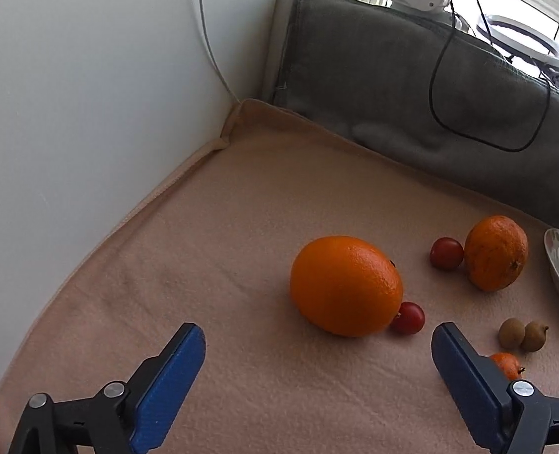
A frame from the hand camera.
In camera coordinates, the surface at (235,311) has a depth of 19.6cm.
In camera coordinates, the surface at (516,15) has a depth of 50.1cm.
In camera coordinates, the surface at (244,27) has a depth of 28.3cm.
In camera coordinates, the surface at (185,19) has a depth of 19.9cm.
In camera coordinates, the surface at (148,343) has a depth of 16.9cm.
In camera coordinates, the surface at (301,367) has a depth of 17.2cm.
